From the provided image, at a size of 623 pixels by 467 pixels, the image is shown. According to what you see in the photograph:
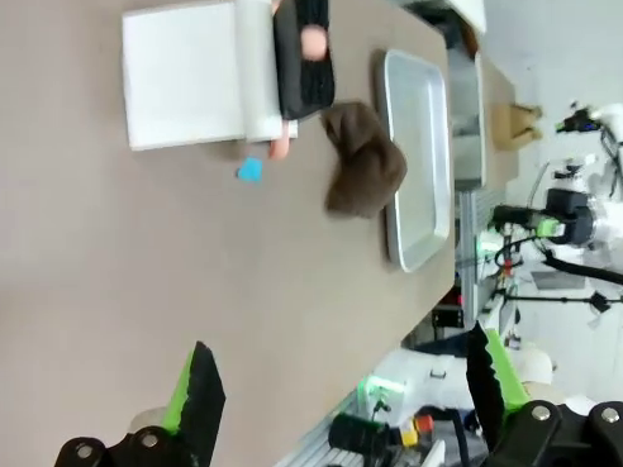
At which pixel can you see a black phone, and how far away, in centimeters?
(302, 46), 24.7 centimeters

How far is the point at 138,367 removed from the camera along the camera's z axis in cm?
31.9

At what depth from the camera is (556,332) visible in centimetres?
384.4

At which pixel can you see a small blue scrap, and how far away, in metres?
(250, 170), 0.424 metres

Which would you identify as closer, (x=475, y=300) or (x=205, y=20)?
(x=205, y=20)

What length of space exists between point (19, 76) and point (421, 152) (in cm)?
71.9

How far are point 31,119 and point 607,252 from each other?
78.7cm

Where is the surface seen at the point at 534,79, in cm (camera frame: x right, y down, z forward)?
(197.8, -138.1, 358.1)

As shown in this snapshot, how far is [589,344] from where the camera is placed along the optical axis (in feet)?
12.003

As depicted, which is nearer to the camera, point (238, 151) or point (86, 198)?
point (86, 198)

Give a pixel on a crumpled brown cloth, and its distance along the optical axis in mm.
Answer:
[362,163], 558 mm

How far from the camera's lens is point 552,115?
11.618 ft

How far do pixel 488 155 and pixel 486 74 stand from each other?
1.341 feet

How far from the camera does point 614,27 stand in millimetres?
3037

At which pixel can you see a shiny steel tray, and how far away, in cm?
(418, 157), 82.6 cm

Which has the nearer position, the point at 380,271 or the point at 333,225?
the point at 333,225

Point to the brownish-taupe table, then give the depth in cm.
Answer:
[32, 258], 24.8 cm

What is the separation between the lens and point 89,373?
28.2 cm

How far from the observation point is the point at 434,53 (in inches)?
36.00

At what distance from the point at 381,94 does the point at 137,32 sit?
1.407 ft

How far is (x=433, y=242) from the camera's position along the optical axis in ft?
2.851

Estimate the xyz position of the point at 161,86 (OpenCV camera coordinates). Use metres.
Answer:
(-0.108, -0.105, 0.305)
